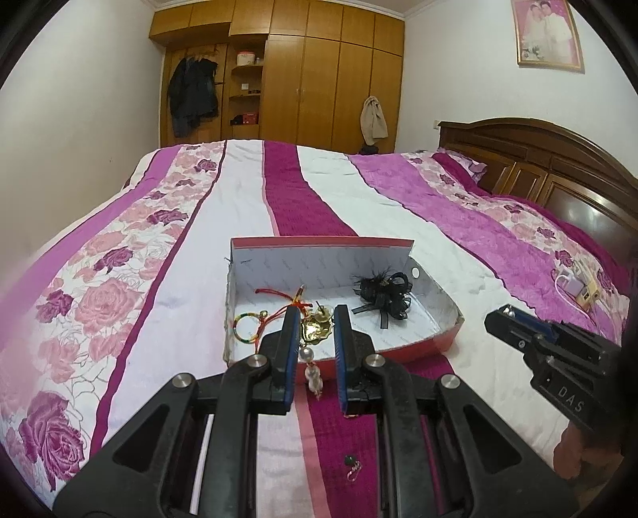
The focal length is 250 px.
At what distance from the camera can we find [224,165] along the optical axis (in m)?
1.009

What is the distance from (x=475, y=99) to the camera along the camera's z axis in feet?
4.429

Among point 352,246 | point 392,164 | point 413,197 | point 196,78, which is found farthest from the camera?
point 196,78

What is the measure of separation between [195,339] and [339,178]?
0.931 metres

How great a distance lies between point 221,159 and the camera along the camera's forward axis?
103.6 cm

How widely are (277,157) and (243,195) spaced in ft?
1.649

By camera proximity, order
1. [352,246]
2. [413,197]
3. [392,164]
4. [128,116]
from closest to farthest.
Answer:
[352,246] → [413,197] → [392,164] → [128,116]

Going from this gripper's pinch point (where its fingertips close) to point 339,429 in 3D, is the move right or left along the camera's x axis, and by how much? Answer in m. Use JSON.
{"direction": "right", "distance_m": 0.022}

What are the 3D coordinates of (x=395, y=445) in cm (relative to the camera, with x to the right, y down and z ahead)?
(1.9, 4.6, 4.3)

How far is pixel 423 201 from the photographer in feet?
2.904

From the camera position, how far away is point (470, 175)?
4.202ft

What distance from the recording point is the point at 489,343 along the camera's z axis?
0.874ft

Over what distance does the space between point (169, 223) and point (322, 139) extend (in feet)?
7.656

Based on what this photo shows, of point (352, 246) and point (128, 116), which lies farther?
point (128, 116)

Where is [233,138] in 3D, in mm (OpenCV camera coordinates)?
(-932, -1313, 2463)

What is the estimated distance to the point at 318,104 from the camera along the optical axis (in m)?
2.264

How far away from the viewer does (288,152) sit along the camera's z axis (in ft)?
3.849

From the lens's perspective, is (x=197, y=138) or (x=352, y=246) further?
(x=197, y=138)

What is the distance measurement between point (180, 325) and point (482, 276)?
54.4cm

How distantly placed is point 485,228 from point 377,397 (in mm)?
852

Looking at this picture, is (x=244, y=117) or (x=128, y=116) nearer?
(x=128, y=116)

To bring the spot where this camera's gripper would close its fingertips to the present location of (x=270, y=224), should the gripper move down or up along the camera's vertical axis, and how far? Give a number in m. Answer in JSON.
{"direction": "up", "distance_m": 0.102}

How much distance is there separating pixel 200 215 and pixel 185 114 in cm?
265.4

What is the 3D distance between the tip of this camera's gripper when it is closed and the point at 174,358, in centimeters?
19.2

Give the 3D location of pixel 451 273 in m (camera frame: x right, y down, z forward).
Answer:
(0.266, 0.037, 0.425)

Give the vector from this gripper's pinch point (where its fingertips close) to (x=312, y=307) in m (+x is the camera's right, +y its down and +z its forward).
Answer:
(-0.003, 0.034, 0.184)

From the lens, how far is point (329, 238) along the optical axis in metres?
0.325
